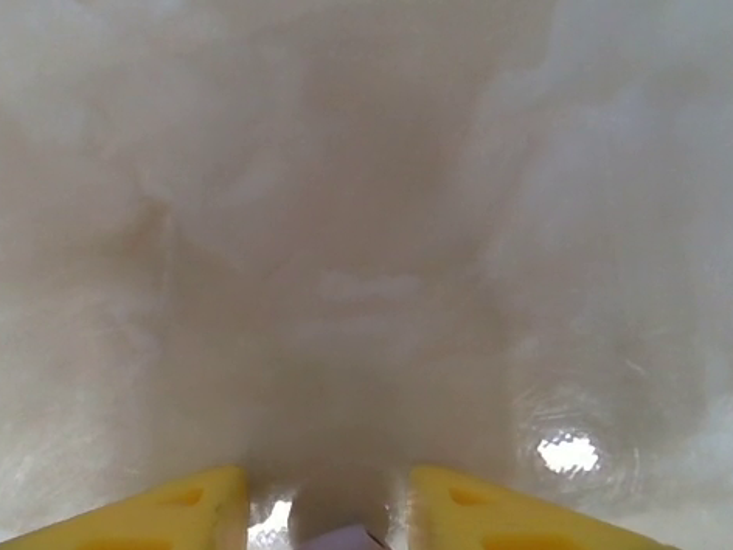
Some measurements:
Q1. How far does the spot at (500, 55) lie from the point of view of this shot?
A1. around 7.9 cm

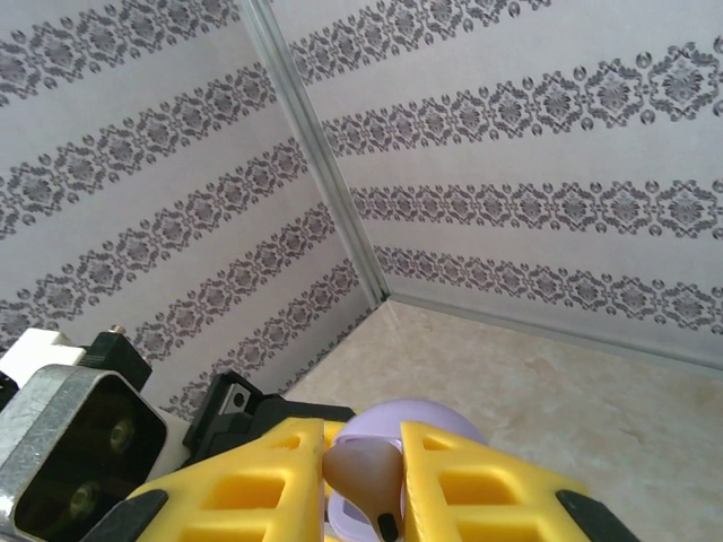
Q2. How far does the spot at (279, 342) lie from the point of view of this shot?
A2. around 86.0 cm

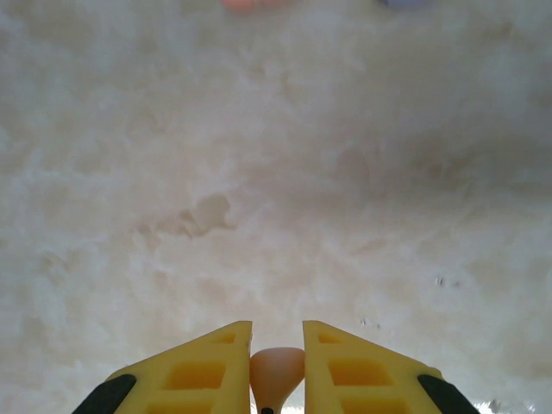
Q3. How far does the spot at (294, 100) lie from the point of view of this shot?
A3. around 23.1 cm

